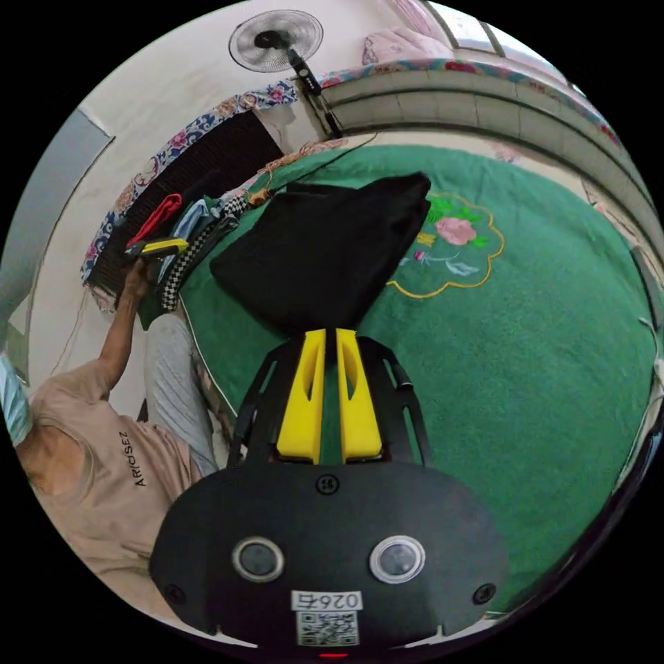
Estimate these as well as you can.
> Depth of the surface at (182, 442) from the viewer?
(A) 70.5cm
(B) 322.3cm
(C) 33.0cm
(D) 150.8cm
(C) 33.0cm
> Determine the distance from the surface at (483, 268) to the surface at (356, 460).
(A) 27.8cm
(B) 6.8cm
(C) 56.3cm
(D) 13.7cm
(A) 27.8cm
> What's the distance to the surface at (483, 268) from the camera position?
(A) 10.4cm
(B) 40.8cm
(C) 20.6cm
(C) 20.6cm
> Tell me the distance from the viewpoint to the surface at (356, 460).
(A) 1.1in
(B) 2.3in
(B) 2.3in
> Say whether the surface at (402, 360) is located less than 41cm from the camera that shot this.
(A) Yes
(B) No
(A) Yes
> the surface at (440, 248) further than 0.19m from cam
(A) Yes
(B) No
(A) Yes
